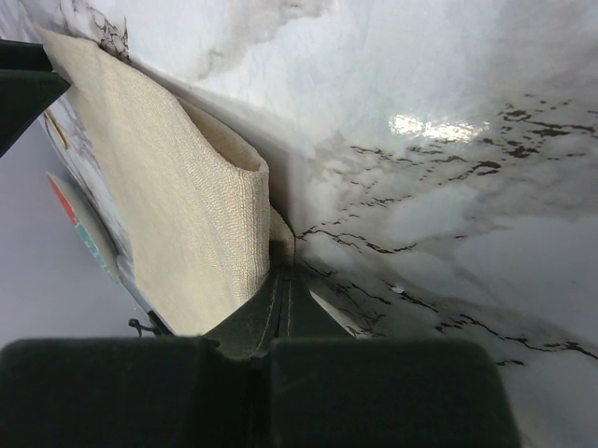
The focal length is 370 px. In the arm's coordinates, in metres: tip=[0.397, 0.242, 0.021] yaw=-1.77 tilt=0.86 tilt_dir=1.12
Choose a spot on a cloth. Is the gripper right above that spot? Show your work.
Cloth: at (188, 182)
Where the gripper would land: (291, 271)
Offset right in the picture ≈ -0.073 m
Offset up in the picture ≈ 0.010 m
Picture right, in the arm's axes = (cos(yaw), sin(yaw)) = (cos(-1.77), sin(-1.77)) = (-0.198, -0.980)
Picture up, in the arm's axes = (-sin(yaw), cos(yaw)) = (0.980, -0.198)
Move = offset right × picture right + offset up × picture up = -0.073 × (-0.198, -0.980) + 0.010 × (0.980, -0.198) = (0.024, 0.070) m
Target = tip + move = (0.397, 0.242) + (0.024, 0.070) = (0.421, 0.312) m
Length of the move = √(0.024² + 0.070²) = 0.074 m
Lined up (within 0.02 m)? 0.074 ≥ 0.02, so no
